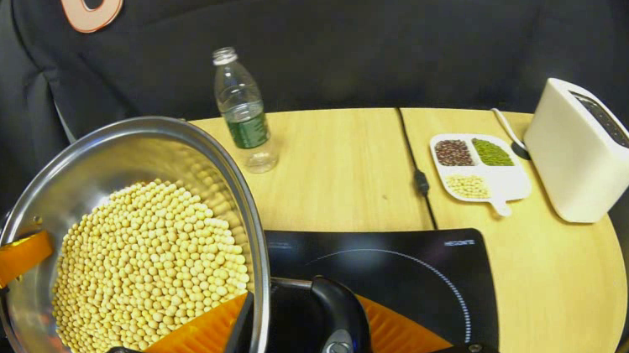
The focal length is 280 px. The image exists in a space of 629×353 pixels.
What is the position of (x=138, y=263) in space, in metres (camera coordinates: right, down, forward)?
(-0.125, 0.072, 0.154)

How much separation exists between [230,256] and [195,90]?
0.490 m

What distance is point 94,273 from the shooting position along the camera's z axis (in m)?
0.143

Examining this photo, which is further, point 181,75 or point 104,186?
point 181,75

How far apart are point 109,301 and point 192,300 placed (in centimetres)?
7.4

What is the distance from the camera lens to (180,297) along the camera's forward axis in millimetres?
143

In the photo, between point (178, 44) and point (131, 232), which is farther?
point (178, 44)

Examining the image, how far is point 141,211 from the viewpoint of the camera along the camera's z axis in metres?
0.175

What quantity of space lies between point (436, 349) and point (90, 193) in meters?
0.264

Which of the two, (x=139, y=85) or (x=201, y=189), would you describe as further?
(x=139, y=85)

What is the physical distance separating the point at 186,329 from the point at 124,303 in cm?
8.8

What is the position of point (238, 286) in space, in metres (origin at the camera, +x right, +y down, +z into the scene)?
(-0.044, 0.075, 0.145)

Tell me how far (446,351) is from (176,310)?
0.510ft

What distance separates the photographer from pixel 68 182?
15.3cm

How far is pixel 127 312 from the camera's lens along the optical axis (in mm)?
130

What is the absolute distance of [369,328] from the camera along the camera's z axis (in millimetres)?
99

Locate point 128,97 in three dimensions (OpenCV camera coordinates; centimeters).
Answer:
(-41.7, -20.7, 47.8)

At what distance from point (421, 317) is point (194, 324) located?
0.165 meters

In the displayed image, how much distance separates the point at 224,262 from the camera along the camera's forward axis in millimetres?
157

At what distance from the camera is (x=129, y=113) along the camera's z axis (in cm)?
51.0

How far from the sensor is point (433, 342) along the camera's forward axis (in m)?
0.082
